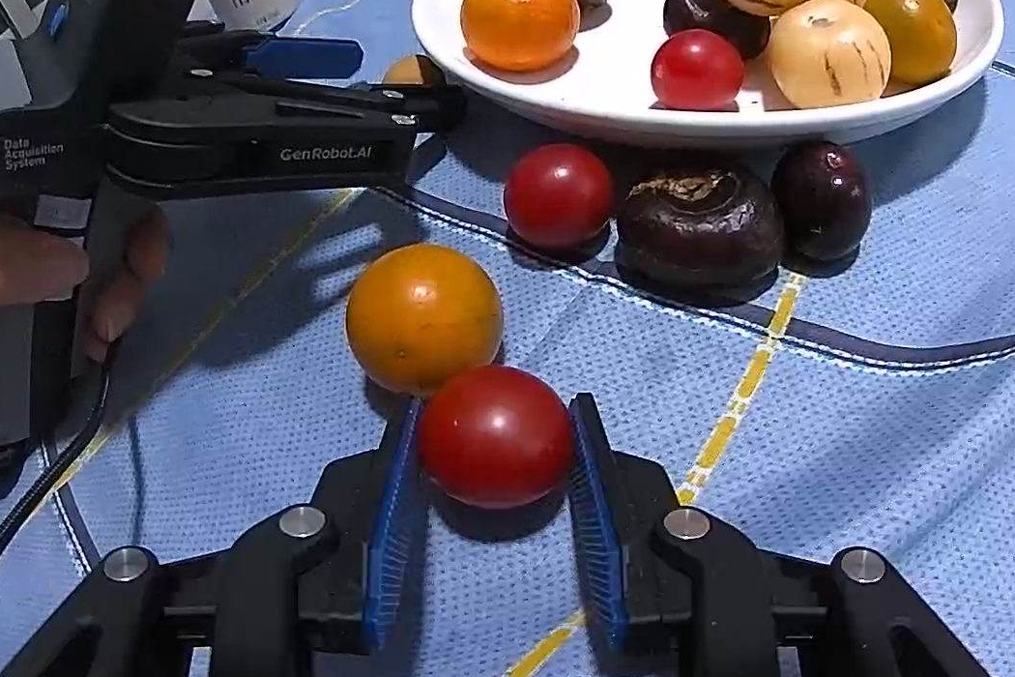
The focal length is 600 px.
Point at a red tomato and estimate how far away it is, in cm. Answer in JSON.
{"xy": [496, 436], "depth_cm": 10.6}
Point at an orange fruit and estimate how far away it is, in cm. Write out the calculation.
Pixel: (423, 318)
Edges: (352, 352), (492, 280)
Size in pixels = √((492 − 352)² + (352 − 280)²) = 157 px
Physical size ≈ 3.7 cm
Distance = focal length × physical size / size in pixels = 600 × 3.7 / 157 = 14.1 cm
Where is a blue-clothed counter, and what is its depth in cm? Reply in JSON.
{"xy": [977, 473], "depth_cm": 9.4}
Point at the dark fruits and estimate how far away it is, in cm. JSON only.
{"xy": [702, 226], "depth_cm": 14.0}
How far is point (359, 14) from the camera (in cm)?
34.1
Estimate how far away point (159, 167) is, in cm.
12.1
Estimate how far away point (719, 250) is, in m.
0.139
